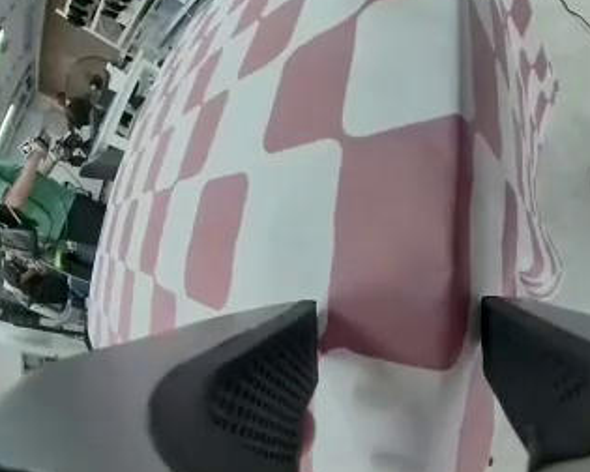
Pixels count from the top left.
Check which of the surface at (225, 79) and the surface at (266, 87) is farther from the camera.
surface at (225, 79)
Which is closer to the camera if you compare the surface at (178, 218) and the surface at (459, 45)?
surface at (459, 45)
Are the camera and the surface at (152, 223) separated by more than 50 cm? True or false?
false
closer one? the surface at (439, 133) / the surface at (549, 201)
surface at (439, 133)
